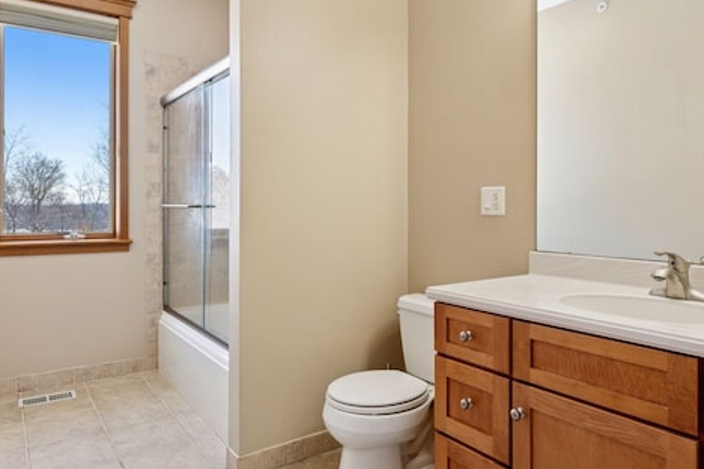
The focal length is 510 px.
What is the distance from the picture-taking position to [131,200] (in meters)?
3.27

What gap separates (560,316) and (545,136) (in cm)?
87

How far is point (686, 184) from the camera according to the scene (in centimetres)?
160

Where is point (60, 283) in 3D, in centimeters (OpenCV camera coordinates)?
(-178, 30, 308)

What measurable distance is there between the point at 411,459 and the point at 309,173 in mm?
1240

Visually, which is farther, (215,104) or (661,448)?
(215,104)

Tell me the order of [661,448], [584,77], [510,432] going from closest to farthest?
[661,448] → [510,432] → [584,77]

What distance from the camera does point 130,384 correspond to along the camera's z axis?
10.3ft

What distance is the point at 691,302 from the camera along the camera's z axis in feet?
4.78

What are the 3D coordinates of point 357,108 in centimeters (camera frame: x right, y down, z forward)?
(2, -58, 235)

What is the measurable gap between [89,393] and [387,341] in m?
1.81

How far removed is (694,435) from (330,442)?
1.58m

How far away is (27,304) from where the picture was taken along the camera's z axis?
2.97m

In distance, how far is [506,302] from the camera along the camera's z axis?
4.72 feet

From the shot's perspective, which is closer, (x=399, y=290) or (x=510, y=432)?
(x=510, y=432)

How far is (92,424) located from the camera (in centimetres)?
257

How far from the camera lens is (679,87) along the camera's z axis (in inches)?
63.1

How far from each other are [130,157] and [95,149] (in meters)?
0.23

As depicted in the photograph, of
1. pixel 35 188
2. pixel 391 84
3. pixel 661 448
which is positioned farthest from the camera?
pixel 35 188

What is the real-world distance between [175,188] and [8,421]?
1544 millimetres

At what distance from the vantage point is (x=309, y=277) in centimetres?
225

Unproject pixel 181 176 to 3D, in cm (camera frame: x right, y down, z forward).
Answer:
(-108, -37, 317)

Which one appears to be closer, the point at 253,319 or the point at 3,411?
the point at 253,319
